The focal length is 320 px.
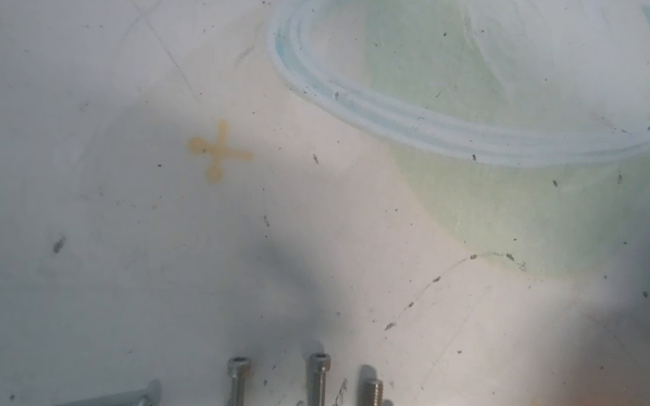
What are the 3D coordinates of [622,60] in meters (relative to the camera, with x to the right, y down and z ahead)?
(0.176, -0.078, 0.194)

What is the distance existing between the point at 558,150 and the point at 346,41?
4.86 inches

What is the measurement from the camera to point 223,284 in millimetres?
122

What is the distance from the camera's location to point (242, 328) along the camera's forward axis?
0.393 feet

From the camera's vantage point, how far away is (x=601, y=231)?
0.168 metres

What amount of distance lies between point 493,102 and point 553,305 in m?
0.101

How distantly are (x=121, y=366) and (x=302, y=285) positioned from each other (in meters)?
0.069

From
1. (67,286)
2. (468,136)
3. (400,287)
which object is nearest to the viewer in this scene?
(67,286)

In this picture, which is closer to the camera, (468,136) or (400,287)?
(400,287)

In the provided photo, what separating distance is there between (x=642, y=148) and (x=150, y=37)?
0.852ft

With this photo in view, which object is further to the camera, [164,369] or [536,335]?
[536,335]

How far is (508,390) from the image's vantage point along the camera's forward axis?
0.139 metres

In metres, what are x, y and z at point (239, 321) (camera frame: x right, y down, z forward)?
(-0.033, 0.043, 0.120)

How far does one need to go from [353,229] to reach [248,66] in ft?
0.251

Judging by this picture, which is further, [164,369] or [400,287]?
[400,287]

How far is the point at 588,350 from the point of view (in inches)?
6.02

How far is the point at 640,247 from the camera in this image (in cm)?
17.3

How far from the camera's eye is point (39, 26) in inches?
4.98

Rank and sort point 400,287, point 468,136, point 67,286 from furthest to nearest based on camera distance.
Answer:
point 468,136
point 400,287
point 67,286

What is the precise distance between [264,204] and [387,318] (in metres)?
0.069

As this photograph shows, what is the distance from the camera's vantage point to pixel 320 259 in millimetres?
132

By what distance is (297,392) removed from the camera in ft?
0.392

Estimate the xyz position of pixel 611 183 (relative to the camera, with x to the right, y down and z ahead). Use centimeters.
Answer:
(16.1, -1.0, 17.6)
